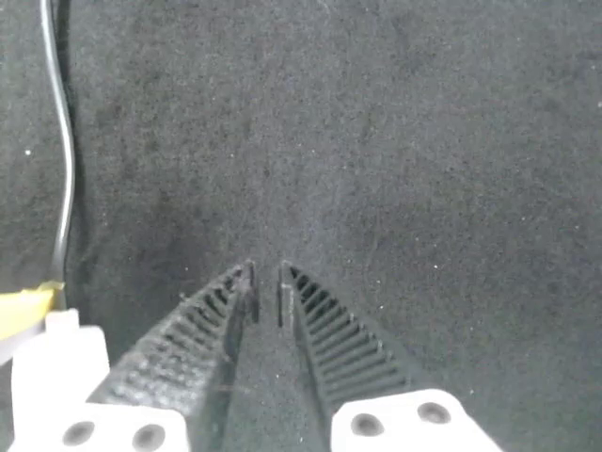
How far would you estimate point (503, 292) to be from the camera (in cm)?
15.5

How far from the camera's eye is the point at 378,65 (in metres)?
0.162

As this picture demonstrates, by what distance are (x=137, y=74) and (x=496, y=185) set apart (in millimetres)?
145

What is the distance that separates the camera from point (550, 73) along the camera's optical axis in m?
0.155

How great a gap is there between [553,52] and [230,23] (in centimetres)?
12.1

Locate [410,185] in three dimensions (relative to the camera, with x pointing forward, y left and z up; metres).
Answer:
(0.159, -0.043, 0.013)

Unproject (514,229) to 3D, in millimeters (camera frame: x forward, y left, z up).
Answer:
(155, -79, -3)

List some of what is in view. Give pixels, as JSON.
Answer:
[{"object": "thin cord", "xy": [69, 162]}]

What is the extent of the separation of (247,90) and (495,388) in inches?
5.66

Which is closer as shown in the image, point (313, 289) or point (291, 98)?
point (313, 289)

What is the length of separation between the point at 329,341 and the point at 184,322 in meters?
0.034

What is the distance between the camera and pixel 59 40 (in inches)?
6.96

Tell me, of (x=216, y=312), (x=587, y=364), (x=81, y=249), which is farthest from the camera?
(x=81, y=249)

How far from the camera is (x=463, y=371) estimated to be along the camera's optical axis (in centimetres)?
15.6

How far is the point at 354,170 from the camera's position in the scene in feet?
0.531

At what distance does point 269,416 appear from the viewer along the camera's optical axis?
0.537 ft

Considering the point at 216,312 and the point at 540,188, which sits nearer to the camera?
the point at 216,312

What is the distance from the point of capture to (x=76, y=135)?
17.5 cm
